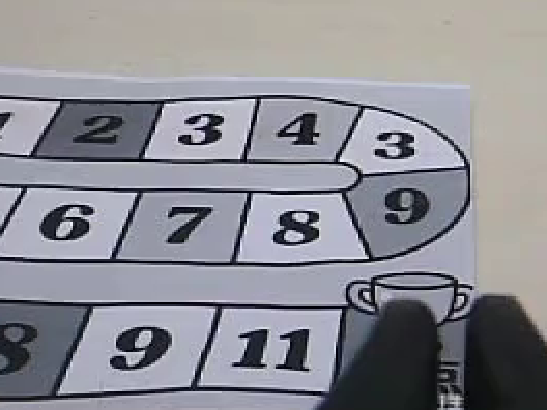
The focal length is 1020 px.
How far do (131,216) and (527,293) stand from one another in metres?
0.164

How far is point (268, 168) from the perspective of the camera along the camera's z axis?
454 mm

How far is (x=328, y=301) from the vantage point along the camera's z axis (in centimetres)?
38.8

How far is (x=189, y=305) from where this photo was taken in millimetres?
389

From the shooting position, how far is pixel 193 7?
22.57 inches

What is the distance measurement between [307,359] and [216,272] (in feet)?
0.190

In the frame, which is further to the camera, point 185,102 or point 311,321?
point 185,102

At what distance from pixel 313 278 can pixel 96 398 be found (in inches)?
3.58

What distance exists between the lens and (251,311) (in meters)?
0.386

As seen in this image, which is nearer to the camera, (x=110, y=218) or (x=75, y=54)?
(x=110, y=218)

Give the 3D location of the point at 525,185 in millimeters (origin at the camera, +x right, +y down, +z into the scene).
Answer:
(110, -8, 438)

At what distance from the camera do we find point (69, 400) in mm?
357

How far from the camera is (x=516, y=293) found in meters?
0.387

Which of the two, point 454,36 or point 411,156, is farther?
point 454,36

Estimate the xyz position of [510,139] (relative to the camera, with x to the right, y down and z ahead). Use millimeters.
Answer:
(110, -30, 466)

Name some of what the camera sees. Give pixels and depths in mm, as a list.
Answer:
- board (131, 222): 429 mm

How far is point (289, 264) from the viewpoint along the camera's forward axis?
1.329 ft

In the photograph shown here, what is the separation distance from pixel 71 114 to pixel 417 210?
0.561ft
